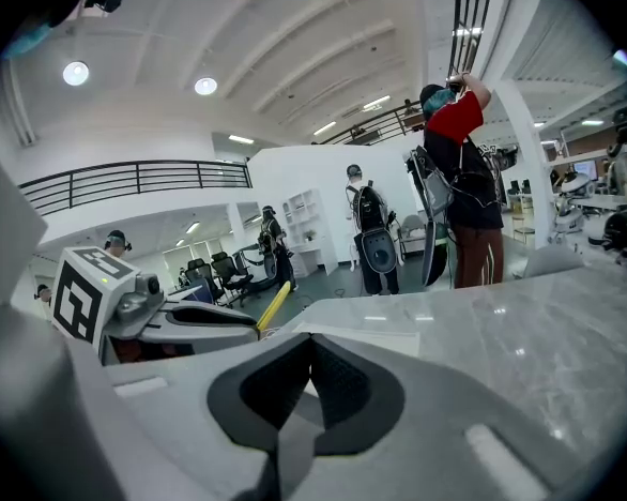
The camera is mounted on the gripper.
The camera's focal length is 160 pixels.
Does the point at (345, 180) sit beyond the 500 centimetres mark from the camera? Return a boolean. false
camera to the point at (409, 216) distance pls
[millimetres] 2732 millimetres
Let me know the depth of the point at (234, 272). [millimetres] 3298 millimetres
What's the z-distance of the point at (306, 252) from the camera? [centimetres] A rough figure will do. 396 centimetres
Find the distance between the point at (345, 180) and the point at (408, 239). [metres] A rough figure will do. 1.72 metres
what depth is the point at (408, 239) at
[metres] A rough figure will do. 2.61 metres
